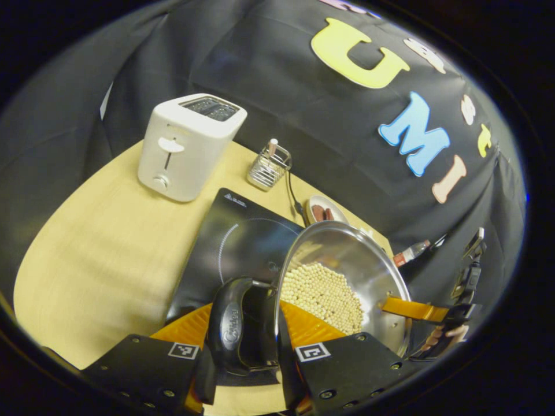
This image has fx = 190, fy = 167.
> Which one is closer to the lens, the steel pot at x=343, y=271 or the white toaster at x=187, y=148, in this image?
The white toaster
> Estimate how far from the lens pixel x=304, y=111 is.
53.2 cm
> Between pixel x=328, y=106 and pixel x=360, y=257, which is nearer the lens?
Pixel x=360, y=257
> Looking at this photo, what's the depth of the black induction cooktop at x=241, y=242?
27.6 cm
> How far is the white toaster at x=187, y=148 located from the black induction cooktop at x=241, y=242?
18.0 cm
> So which is further, pixel x=369, y=325 or pixel x=396, y=231?
Pixel x=396, y=231
> what is distance of pixel x=350, y=256 to the camera
26.7 cm
